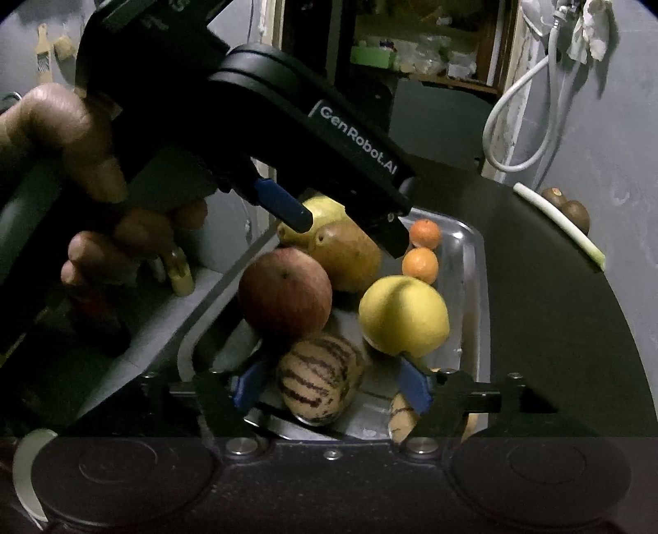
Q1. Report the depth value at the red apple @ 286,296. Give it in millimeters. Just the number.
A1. 185

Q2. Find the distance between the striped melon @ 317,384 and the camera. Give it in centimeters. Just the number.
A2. 14.8

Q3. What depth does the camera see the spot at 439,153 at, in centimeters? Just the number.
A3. 113.7

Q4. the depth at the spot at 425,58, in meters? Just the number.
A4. 1.549

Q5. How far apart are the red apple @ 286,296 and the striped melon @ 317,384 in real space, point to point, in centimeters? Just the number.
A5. 6.0

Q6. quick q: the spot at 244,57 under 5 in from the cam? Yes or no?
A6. yes

